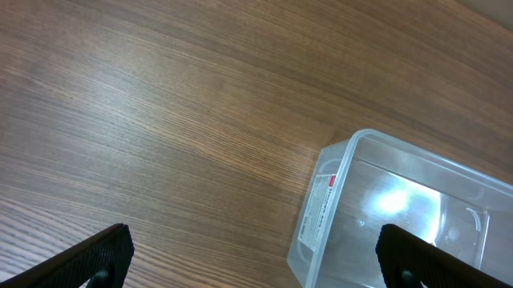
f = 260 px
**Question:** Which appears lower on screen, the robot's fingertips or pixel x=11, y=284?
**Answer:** Pixel x=11, y=284.

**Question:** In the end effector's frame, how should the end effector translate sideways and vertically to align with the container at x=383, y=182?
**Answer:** 179 mm to the right / 137 mm down.

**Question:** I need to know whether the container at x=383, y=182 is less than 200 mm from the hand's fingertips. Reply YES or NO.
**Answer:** NO.

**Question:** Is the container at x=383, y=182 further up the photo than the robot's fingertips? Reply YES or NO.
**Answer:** YES.

